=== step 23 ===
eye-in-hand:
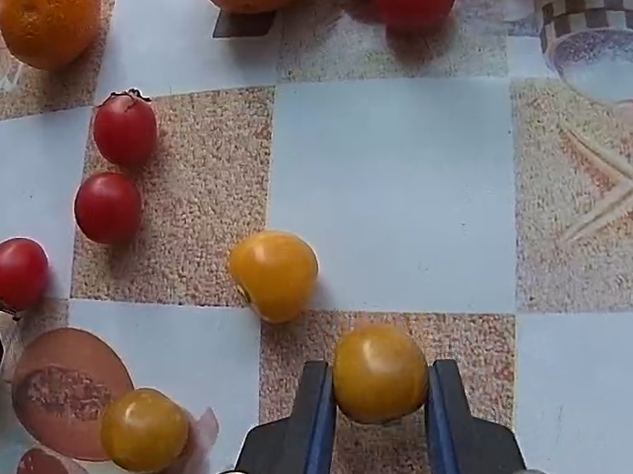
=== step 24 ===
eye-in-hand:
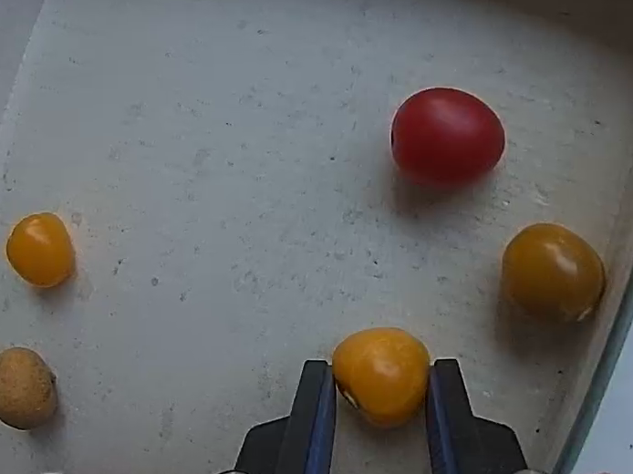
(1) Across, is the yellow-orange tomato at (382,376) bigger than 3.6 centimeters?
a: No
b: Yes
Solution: a
